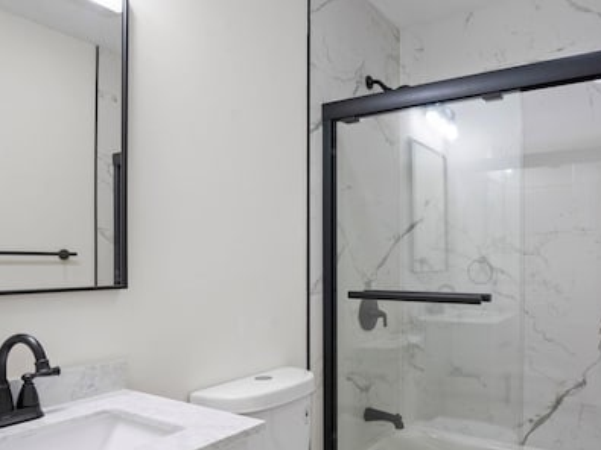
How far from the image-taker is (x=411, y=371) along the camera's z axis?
209 centimetres

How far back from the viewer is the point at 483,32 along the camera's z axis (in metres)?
2.54

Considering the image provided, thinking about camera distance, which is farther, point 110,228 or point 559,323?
point 559,323

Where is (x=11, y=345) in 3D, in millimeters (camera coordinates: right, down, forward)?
(-604, 259, 1076)

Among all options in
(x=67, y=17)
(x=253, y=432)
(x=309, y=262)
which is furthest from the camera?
(x=309, y=262)

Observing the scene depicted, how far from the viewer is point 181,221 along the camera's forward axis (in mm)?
1544

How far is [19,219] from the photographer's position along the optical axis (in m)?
1.19

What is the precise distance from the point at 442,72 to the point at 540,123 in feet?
2.20

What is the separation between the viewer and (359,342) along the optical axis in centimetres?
208

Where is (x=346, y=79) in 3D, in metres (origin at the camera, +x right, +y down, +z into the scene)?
(0.23, -0.69, 2.36)

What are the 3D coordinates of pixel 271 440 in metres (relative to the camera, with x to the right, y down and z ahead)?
(-0.09, 0.68, 1.50)

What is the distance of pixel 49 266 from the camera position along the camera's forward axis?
123cm

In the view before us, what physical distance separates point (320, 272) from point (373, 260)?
0.24m

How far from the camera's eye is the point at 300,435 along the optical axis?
1.61 meters

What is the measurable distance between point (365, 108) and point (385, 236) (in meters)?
0.55

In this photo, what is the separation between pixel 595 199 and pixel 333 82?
132cm

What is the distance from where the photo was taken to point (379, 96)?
201cm

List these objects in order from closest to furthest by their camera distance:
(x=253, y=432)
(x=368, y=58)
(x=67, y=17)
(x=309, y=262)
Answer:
1. (x=253, y=432)
2. (x=67, y=17)
3. (x=309, y=262)
4. (x=368, y=58)

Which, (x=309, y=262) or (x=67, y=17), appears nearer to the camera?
(x=67, y=17)

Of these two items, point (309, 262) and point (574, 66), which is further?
point (309, 262)

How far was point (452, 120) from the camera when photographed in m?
1.91

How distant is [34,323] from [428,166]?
5.05 ft

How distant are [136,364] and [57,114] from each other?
68 cm
